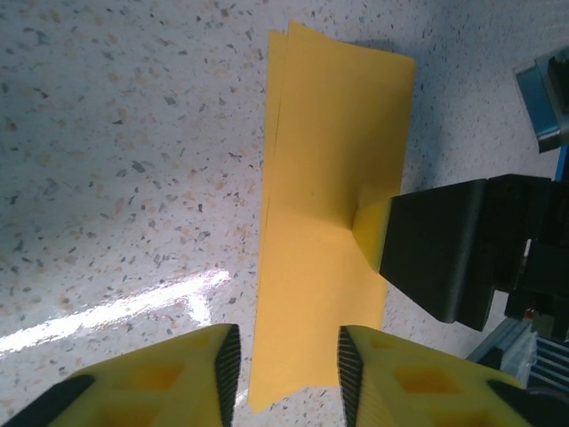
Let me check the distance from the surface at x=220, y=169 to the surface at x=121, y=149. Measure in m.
0.040
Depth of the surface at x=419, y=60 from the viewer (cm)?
22.0
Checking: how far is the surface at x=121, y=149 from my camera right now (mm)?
117
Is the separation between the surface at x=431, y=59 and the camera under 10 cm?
No.
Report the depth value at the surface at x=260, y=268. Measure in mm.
168
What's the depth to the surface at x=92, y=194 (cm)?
11.4
